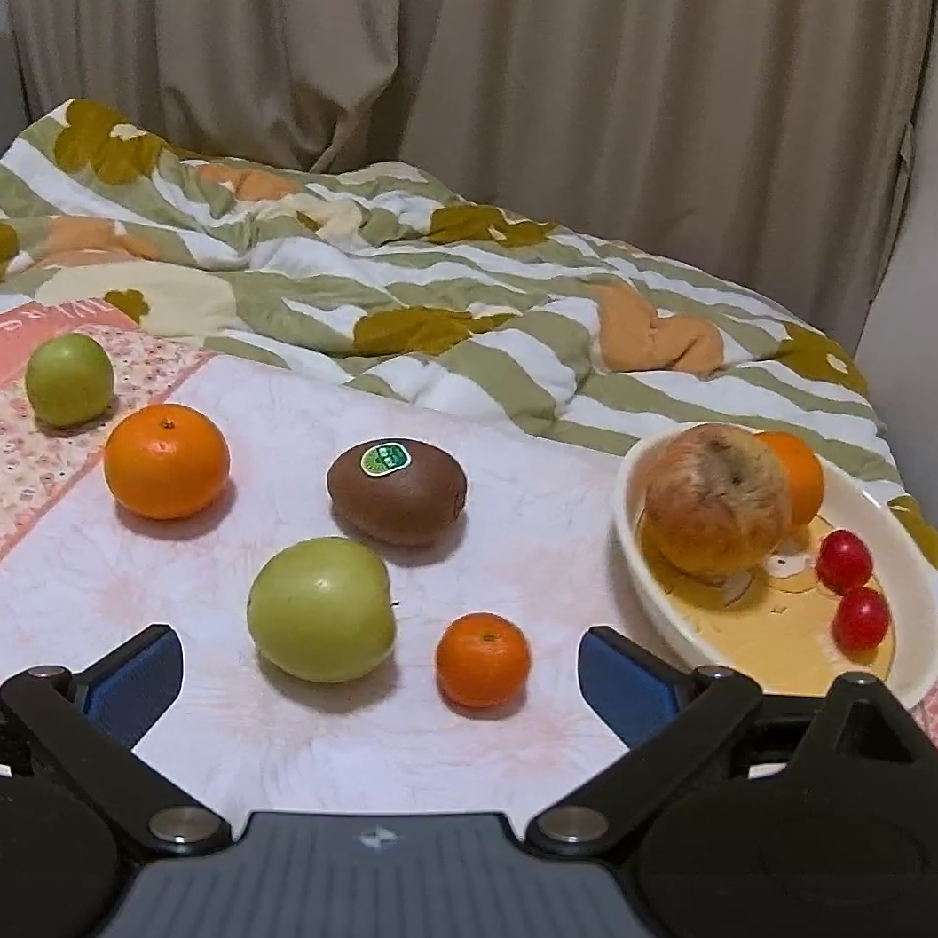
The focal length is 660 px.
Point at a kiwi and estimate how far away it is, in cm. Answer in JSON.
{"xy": [395, 494], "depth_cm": 28.0}
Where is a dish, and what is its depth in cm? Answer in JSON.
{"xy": [899, 582], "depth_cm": 27.8}
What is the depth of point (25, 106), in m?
1.389
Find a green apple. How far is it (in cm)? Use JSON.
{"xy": [319, 610], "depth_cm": 22.0}
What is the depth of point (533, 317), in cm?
80.3
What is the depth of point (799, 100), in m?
0.992
